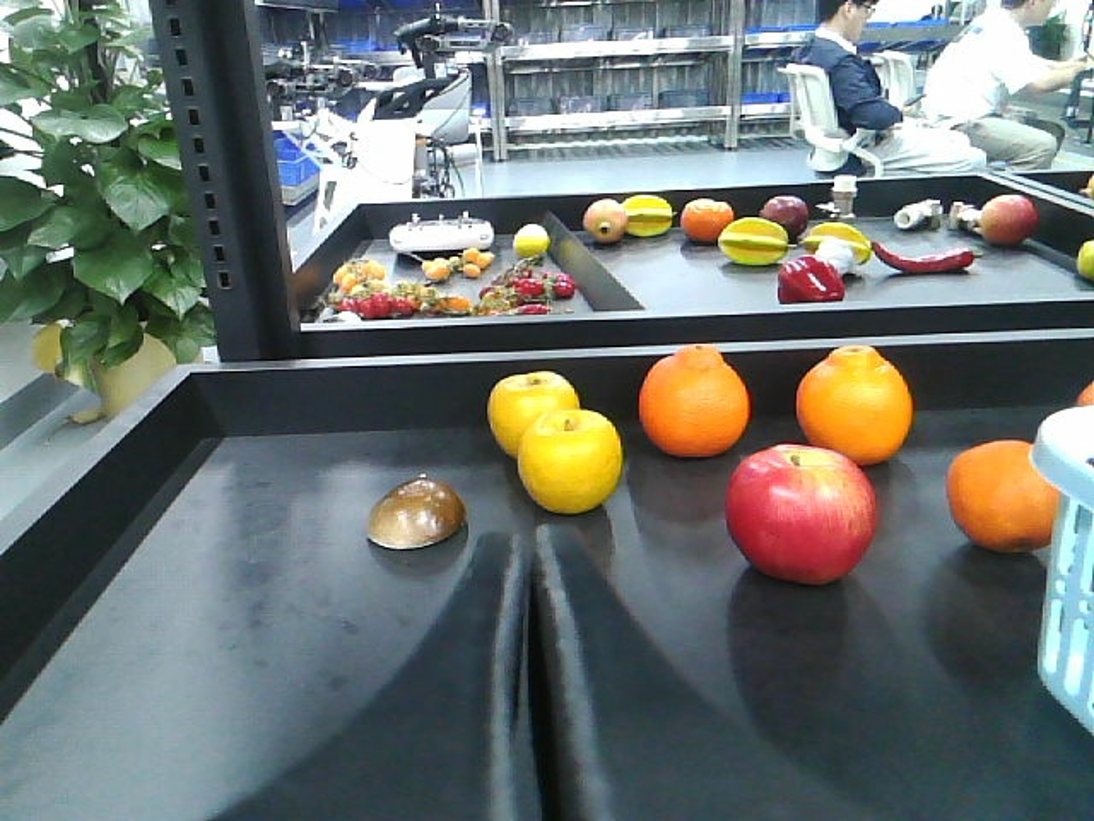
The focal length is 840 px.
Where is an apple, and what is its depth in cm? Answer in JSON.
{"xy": [799, 500], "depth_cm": 54.5}
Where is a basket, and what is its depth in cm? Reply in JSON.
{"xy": [1065, 435], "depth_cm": 42.9}
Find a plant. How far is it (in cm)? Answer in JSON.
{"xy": [99, 257], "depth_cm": 205.5}
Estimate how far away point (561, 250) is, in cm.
140.3
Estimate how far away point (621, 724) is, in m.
0.071
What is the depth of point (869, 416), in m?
0.699
